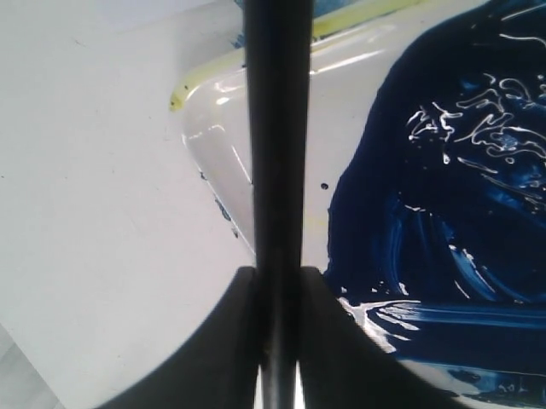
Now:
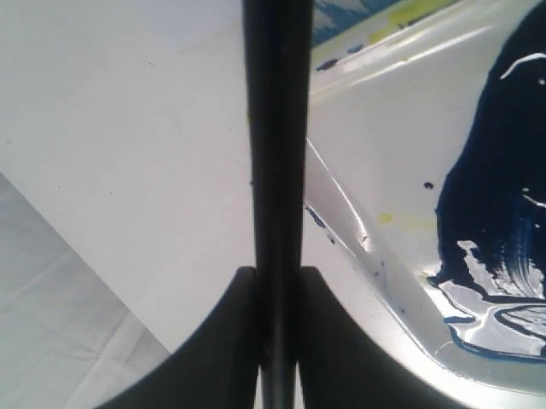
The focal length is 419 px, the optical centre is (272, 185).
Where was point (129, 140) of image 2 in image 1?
[37, 117]
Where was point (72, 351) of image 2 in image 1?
out of view
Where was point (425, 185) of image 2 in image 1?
[321, 185]
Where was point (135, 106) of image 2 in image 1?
[50, 82]
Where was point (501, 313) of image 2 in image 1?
[374, 311]
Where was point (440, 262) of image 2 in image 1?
[328, 260]
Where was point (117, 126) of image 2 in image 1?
[26, 101]
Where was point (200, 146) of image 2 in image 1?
[116, 131]
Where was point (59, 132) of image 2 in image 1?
out of view
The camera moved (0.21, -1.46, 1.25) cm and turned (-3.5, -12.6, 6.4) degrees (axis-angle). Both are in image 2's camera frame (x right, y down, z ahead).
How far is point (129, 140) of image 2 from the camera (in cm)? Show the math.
Same point in image 1: (37, 117)
Lens distortion: small
Without the rotation = (37, 117) rotated by (3.5, 12.6, -6.4) degrees = (138, 118)
Disparity in y = 118 - 140 = -22 px
Pixels from centre = 118 - 185 = -67 px
Depth = (focal length * move down - pixels from centre * move ahead) / disparity = (419 * (-1.46) - (-67) * 1.25) / (-22) = (-611.74 - (-83.75)) / (-22) = -527.99 / (-22) = 24.0 cm
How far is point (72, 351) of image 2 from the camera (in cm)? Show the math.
Same point in image 1: out of view, so can't triangulate
Depth by eye ≈ 59.0 cm
